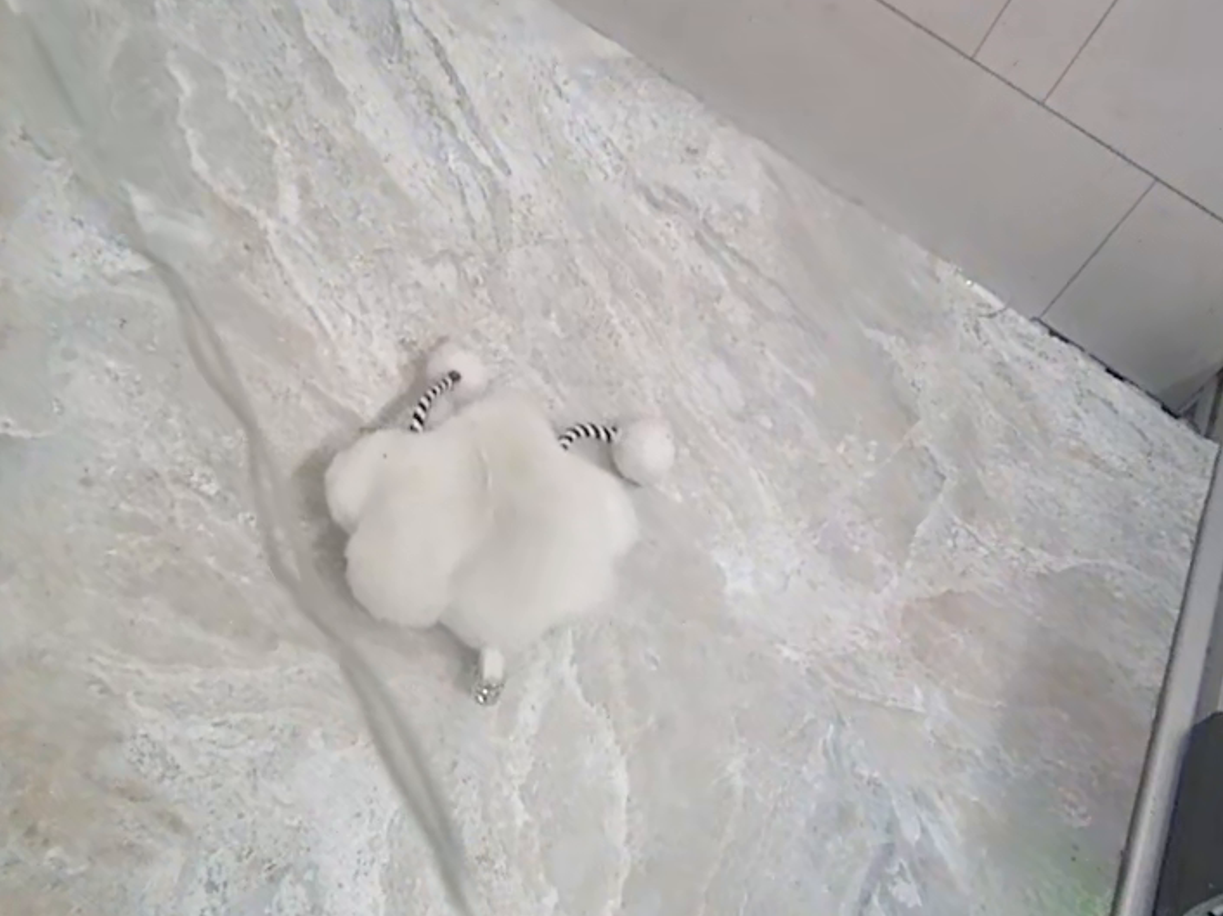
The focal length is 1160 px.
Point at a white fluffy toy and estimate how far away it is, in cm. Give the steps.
Location: (489, 532)
Endpoints: (399, 425), (612, 596)
Size in pixels = √((612 - 399)² + (596 - 425)²) = 273 px
Physical size ≈ 8.1 cm
Distance from the camera = focal length · physical size / size in pixels = 1160 · 8.1 / 273 = 34.4 cm
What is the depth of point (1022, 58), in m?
0.527
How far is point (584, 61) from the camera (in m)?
0.528
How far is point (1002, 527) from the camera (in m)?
0.450
